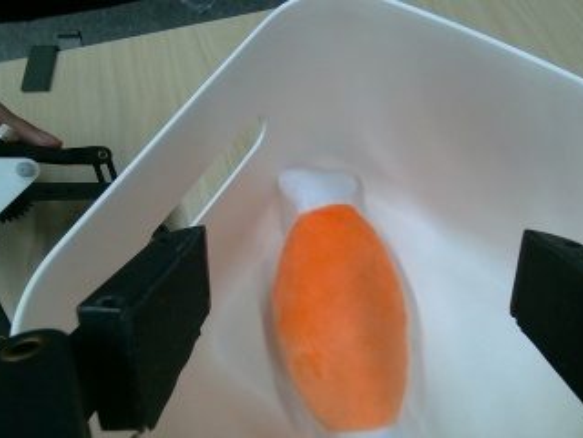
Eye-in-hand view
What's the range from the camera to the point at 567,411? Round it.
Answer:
It's about 23 cm away.
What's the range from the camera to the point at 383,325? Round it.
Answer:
It's about 21 cm away.
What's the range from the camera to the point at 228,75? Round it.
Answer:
It's about 16 cm away.
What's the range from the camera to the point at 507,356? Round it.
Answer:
It's about 24 cm away.
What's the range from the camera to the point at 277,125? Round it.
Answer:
It's about 21 cm away.
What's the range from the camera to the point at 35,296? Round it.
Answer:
It's about 13 cm away.
